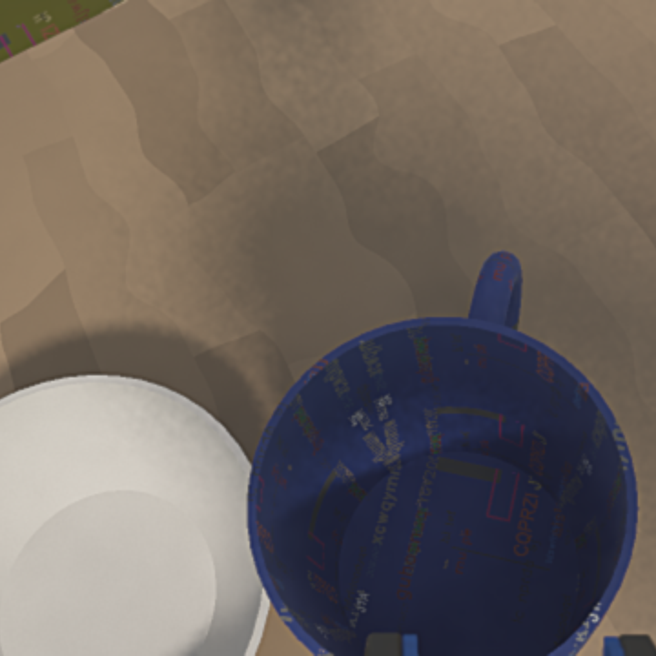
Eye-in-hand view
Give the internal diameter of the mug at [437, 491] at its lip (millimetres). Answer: Approx. 84 millimetres
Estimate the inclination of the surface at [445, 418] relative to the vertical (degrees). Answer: Approx. 6 deg
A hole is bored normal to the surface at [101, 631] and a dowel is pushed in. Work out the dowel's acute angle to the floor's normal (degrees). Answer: Approx. 0 deg
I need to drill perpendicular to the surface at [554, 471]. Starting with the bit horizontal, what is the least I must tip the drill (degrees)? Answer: Approx. 7 deg
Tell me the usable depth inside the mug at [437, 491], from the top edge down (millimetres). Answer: Approx. 83 millimetres
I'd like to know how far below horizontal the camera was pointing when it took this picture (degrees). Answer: Approx. 62 deg
